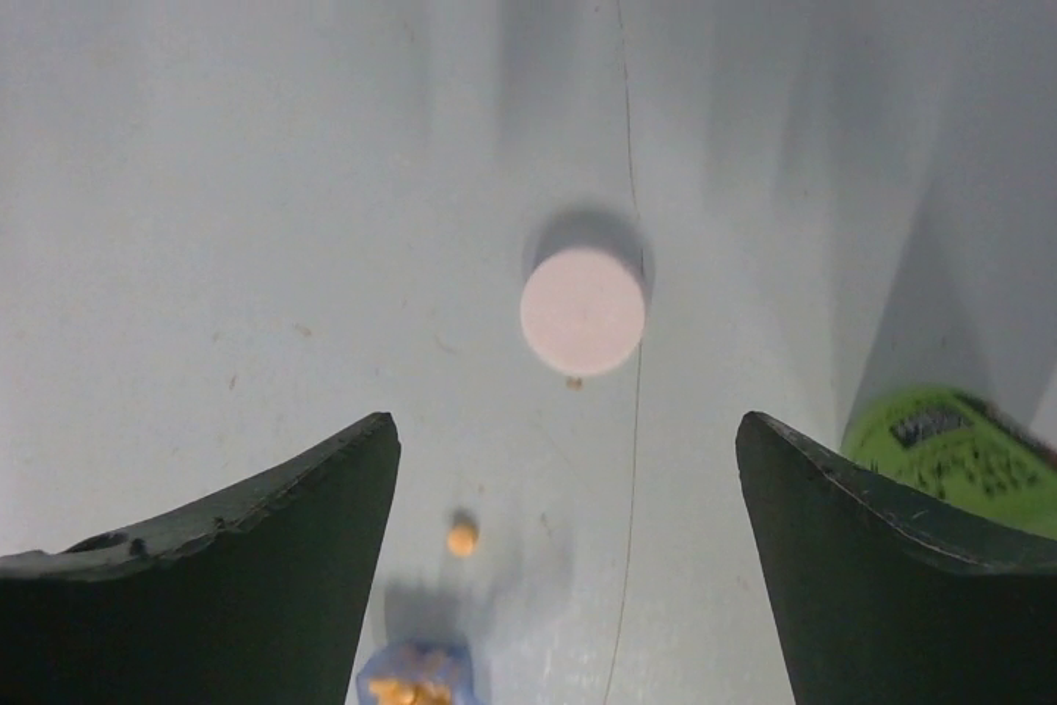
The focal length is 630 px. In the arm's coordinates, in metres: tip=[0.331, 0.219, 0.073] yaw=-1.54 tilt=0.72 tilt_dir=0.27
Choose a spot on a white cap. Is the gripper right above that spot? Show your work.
White cap: at (583, 297)
Going straight down, the gripper lands at: (600, 379)
Error right in the image ~ -0.006 m
Error up in the image ~ 0.025 m
Image right, in the arm's axes = (cos(yaw), sin(yaw)) = (cos(-1.54), sin(-1.54)) = (0.031, -1.000)
Image up, in the arm's axes = (-sin(yaw), cos(yaw)) = (1.000, 0.031)
Move = error right * image right + error up * image up = -0.006 * (0.031, -1.000) + 0.025 * (1.000, 0.031) = (0.025, 0.007) m
New position = tip + move = (0.331, 0.219) + (0.025, 0.007) = (0.356, 0.226) m
Length of the move = sqrt(0.025**2 + 0.007**2) = 0.026 m
Lined up (within 0.02 m)? 0.026 >= 0.02, so no
